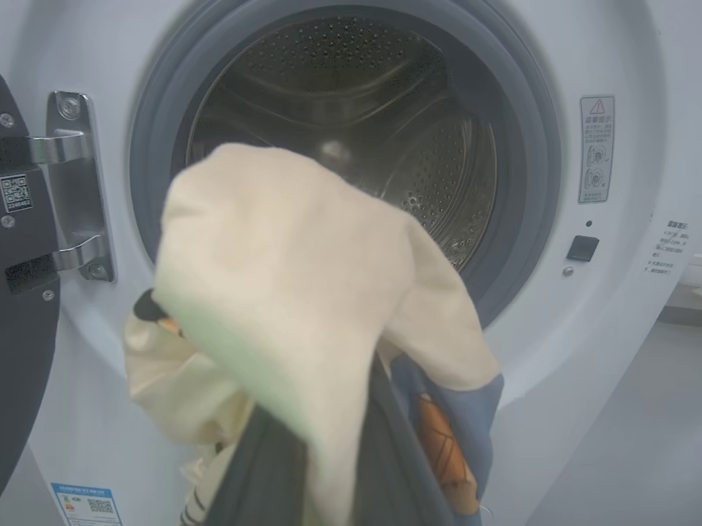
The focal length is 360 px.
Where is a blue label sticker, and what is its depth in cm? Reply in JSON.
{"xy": [85, 502], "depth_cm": 39.1}
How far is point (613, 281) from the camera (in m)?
0.30
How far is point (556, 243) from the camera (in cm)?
30.0
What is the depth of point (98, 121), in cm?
24.0
